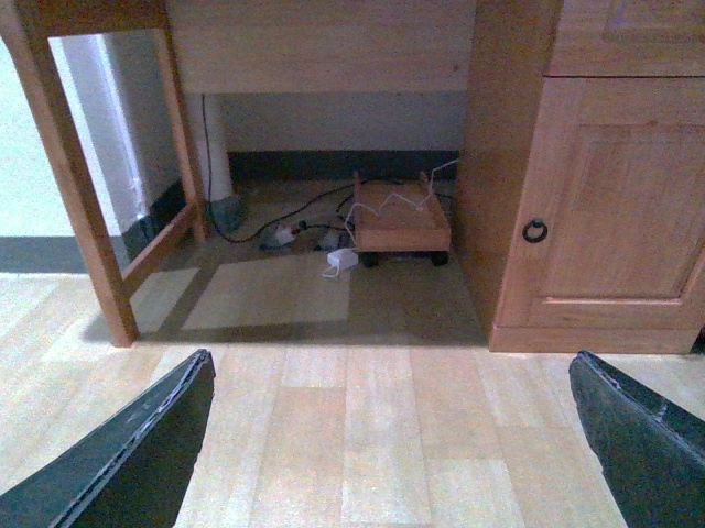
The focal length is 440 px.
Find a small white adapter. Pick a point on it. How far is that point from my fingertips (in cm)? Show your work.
Where the fingertips would meet: at (387, 367), depth ≈ 10.0 cm
Small white adapter: at (342, 259), depth ≈ 118.0 cm
Ahead = object depth - fingertip depth = 118.0 - 10.0 = 108.0 cm
Right of the fingertips ≈ -3.7 cm
Down from the fingertips ≈ -5.0 cm
Straight-line distance = √(ahead² + right² + down²) = √(108.0² + (-3.7)² + (-5.0)²) = 108.2 cm
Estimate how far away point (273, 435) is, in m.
0.727
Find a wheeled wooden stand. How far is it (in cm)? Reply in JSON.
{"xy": [404, 228], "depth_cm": 119.1}
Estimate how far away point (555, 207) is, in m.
0.746
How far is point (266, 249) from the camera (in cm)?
126.1
